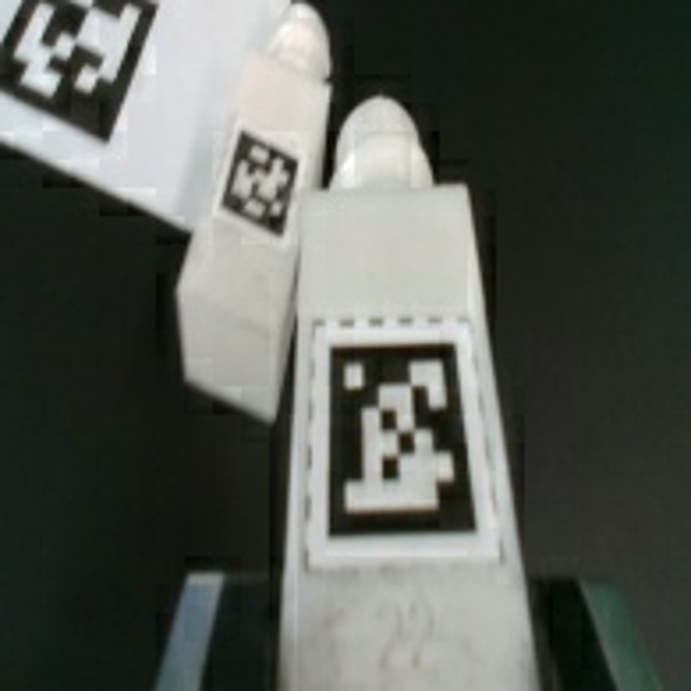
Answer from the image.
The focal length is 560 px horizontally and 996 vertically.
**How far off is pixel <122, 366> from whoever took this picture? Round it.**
About 19 centimetres.

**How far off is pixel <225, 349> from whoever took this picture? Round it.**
About 17 centimetres.

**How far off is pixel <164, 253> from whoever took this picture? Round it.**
About 20 centimetres.

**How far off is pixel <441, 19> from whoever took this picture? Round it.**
About 26 centimetres.

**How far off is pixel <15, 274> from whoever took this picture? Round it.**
About 19 centimetres.

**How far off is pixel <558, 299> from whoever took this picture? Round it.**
About 22 centimetres.

